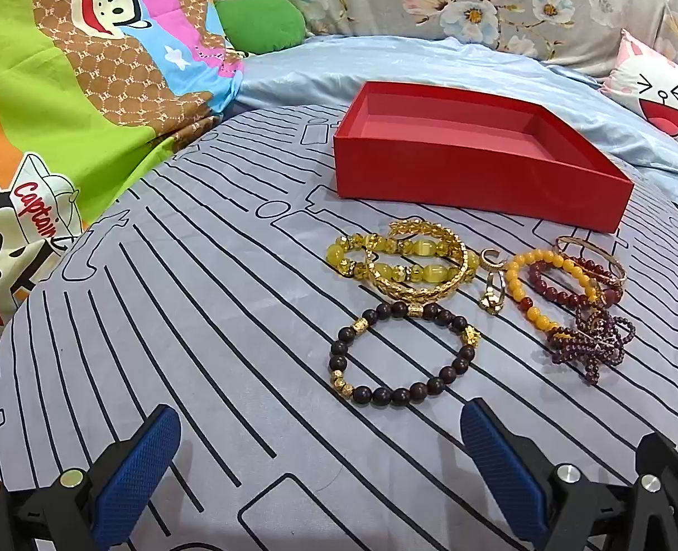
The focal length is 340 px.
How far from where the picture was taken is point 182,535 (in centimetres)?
9.2

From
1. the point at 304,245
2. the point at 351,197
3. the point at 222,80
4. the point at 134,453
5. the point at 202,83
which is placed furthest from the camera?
the point at 222,80

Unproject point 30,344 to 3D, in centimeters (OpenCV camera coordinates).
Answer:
(-20.4, 4.1, 15.6)

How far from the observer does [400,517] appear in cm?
9.9

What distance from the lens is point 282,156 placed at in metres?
0.330

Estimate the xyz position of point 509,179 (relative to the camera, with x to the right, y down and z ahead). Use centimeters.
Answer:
(12.2, -7.0, 21.8)

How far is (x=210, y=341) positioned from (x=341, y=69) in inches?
22.58

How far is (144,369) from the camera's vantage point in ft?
0.490

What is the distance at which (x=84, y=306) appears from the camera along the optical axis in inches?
7.16

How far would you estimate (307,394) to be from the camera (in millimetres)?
141

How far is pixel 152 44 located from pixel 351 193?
48.3cm

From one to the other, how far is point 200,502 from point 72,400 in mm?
94

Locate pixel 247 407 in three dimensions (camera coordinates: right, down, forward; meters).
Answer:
(-0.039, 0.057, 0.136)

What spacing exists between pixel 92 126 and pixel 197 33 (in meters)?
0.432

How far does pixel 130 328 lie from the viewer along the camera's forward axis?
169mm

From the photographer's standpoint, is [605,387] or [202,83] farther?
[202,83]

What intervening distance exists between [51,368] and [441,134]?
1.408 feet

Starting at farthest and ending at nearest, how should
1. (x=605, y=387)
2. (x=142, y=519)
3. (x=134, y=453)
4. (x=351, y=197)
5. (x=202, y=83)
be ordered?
(x=202, y=83), (x=351, y=197), (x=605, y=387), (x=142, y=519), (x=134, y=453)

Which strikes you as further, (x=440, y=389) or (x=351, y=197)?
(x=351, y=197)

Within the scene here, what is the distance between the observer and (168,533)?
9.1 centimetres

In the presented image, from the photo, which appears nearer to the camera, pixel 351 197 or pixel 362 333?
pixel 362 333

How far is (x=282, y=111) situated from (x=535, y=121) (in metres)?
0.361

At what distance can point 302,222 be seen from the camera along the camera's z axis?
0.776ft
